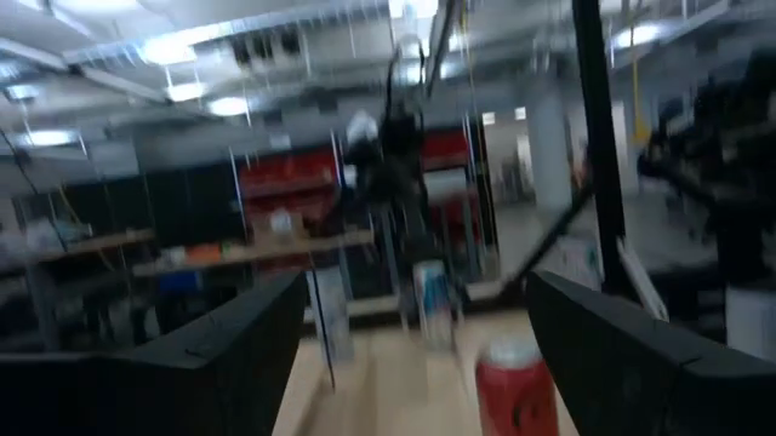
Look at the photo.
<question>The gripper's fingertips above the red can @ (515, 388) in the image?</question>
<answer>yes</answer>
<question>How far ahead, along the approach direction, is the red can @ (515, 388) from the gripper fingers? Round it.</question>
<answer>0.14 m</answer>
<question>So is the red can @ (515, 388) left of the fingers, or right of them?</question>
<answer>right</answer>
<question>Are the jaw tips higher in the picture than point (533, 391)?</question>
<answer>yes</answer>
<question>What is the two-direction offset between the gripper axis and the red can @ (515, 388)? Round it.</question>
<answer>right 0.09 m, down 0.17 m</answer>
